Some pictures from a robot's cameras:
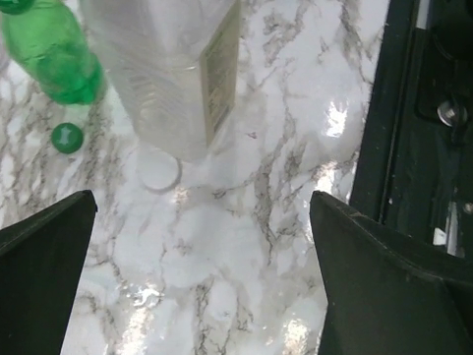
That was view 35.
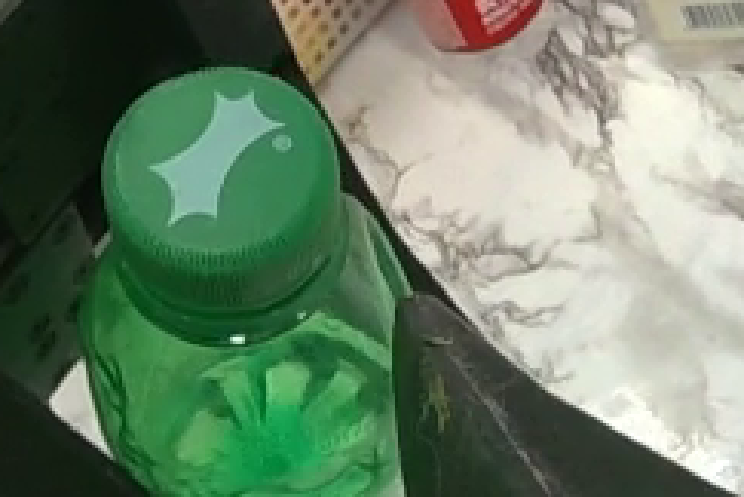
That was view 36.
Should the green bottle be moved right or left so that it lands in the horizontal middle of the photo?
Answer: Right.
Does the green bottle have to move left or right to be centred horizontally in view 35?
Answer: Right.
